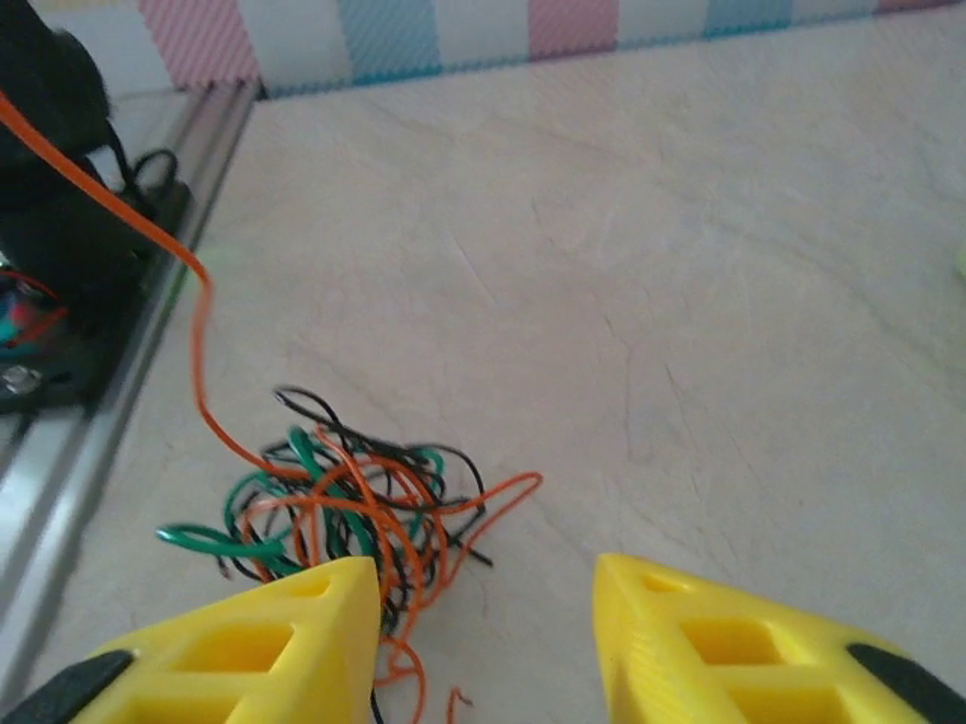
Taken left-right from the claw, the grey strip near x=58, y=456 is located 0.189 meters left.
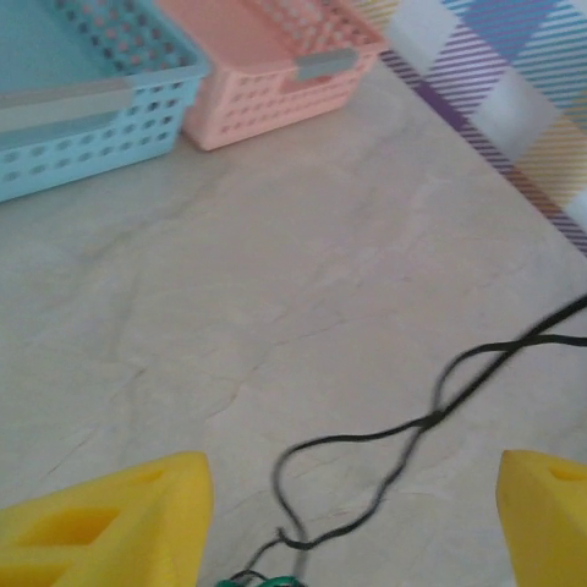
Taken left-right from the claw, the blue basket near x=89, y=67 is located 0.204 meters left.
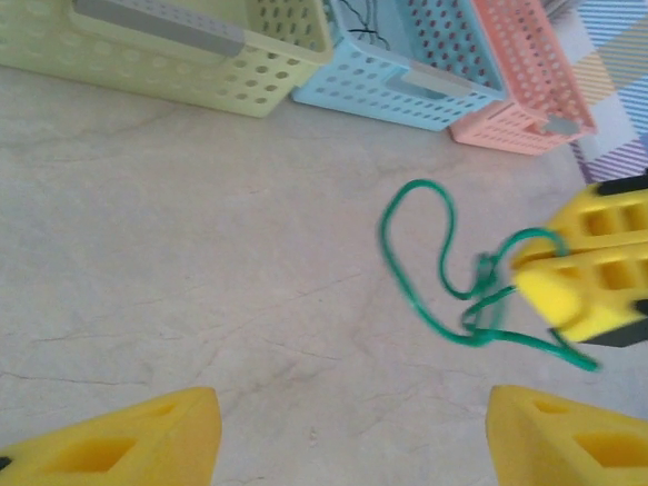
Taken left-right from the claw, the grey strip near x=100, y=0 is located 0.112 meters left.
